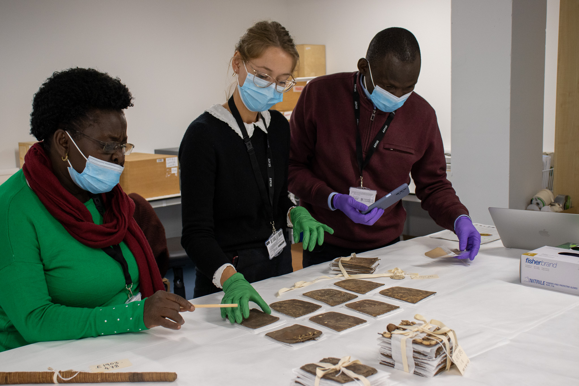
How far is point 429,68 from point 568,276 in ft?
12.5

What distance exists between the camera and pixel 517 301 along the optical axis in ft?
4.59

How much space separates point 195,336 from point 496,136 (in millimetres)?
2354

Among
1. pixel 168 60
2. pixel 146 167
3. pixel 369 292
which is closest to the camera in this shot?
pixel 369 292

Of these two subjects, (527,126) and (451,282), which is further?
(527,126)

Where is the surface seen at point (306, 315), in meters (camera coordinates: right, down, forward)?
(0.05, 0.35, 1.32)

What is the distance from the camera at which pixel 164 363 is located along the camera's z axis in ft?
3.47

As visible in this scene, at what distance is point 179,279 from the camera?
3.12 m

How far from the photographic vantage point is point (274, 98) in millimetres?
1723

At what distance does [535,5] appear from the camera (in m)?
2.88

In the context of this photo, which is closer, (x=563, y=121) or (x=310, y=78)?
(x=563, y=121)

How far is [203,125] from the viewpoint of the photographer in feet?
5.23

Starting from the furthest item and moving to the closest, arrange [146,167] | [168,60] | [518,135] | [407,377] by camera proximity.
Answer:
[168,60]
[146,167]
[518,135]
[407,377]

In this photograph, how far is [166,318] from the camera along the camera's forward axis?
1205 millimetres

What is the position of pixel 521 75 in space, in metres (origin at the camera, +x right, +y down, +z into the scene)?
(1.43, -0.72, 2.83)

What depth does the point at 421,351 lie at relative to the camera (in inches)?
38.6

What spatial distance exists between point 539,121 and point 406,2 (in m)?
2.51

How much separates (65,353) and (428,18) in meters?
4.73

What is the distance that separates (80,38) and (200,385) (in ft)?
14.5

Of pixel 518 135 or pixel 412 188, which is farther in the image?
pixel 412 188

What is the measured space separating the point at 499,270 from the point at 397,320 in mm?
638

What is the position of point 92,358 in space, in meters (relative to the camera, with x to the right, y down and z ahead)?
(-0.47, 0.40, 1.09)

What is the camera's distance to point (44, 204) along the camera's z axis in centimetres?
124
